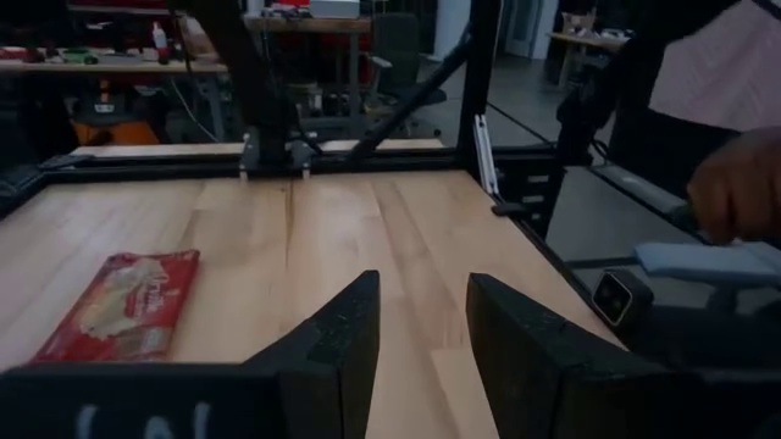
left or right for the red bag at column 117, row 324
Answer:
For the red bag at column 117, row 324, it's left.
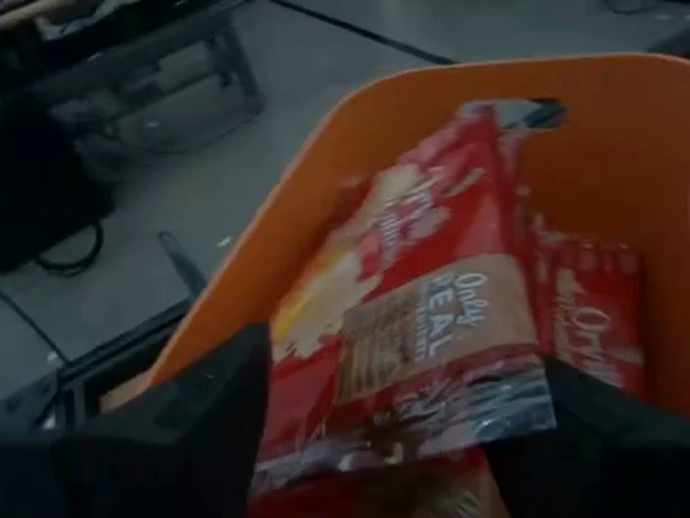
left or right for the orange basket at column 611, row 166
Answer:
For the orange basket at column 611, row 166, it's right.
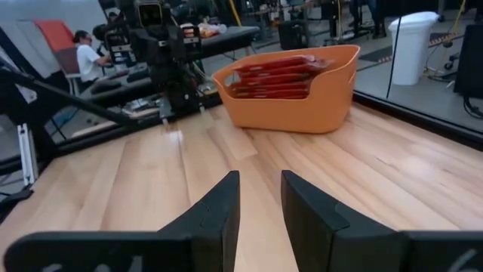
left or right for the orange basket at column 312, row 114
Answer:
For the orange basket at column 312, row 114, it's right.
